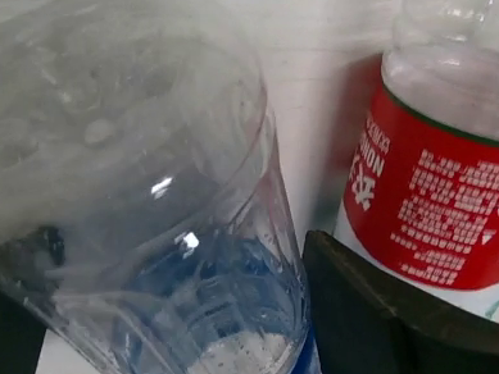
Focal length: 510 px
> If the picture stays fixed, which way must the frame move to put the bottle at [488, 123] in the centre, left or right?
Right.
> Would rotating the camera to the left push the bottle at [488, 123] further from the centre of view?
Yes.
